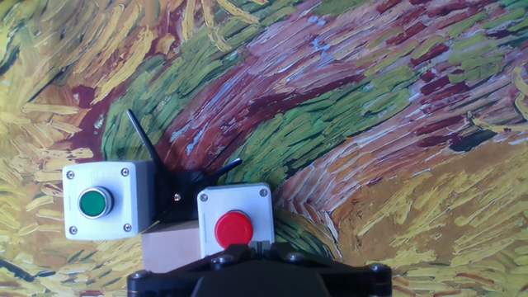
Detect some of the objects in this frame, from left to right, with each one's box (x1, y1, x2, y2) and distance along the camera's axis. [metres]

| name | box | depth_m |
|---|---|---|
| black plastic part | [127, 110, 242, 223] | 0.403 |
| brown cardboard box | [142, 220, 201, 273] | 0.370 |

